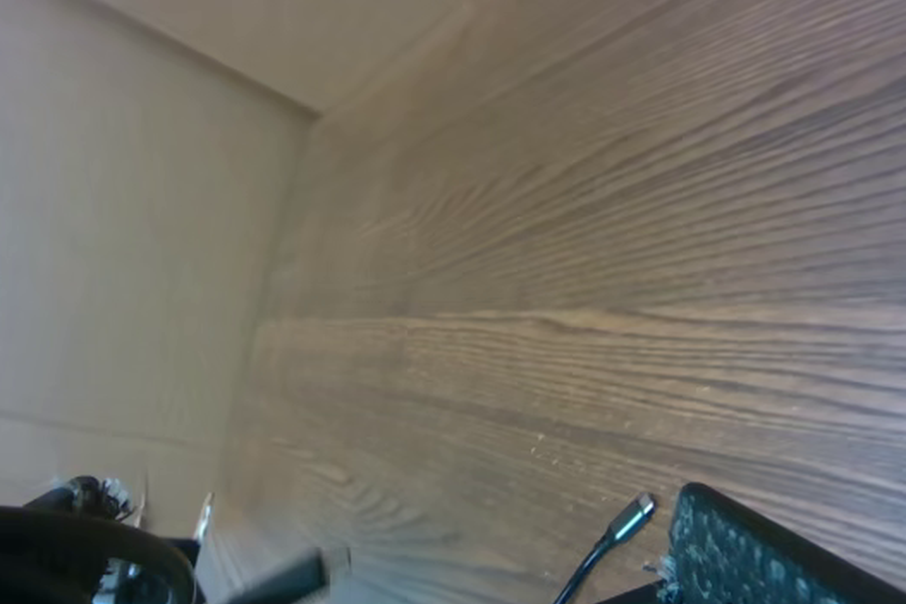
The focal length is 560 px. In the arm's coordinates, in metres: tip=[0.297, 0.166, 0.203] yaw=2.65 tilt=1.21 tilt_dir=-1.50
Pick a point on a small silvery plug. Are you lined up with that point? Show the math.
Small silvery plug: pixel (635, 510)
Where the gripper would land, going straight down: (882, 562)
Offset right in the picture ≈ -0.100 m
Offset up in the picture ≈ 0.029 m
Picture right, in the arm's axes = (cos(yaw), sin(yaw)) = (cos(2.65), sin(2.65)) = (-0.882, 0.472)
Picture up, in the arm's axes = (-sin(yaw), cos(yaw)) = (-0.472, -0.882)
Move = offset right × picture right + offset up × picture up = -0.100 × (-0.882, 0.472) + 0.029 × (-0.472, -0.882) = (0.075, -0.073) m
Target = tip + move = (0.297, 0.166) + (0.075, -0.073) = (0.372, 0.093) m
Distance to move = √(0.075² + (-0.073)²) = 0.105 m
Lined up (within 0.02 m)? 0.105 ≥ 0.02, so no
